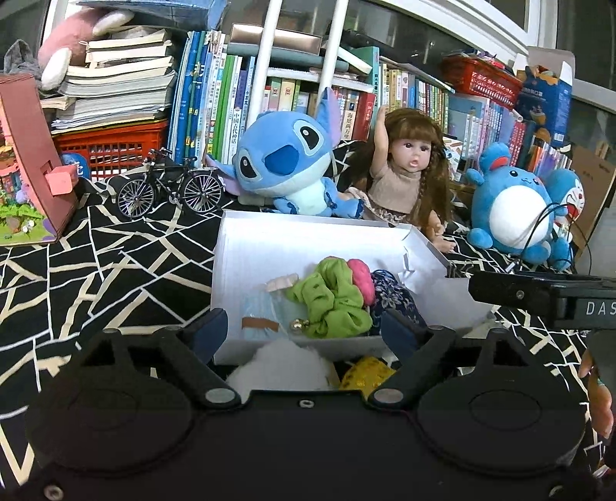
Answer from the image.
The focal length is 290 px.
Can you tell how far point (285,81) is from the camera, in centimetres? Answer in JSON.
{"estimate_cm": 44.0}
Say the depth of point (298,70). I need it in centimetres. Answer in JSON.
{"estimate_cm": 44.2}
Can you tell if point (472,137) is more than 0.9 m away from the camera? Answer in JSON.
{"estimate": false}
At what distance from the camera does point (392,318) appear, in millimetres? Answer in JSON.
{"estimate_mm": 122}
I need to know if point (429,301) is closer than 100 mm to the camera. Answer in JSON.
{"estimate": false}
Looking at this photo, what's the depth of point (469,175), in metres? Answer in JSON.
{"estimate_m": 0.517}
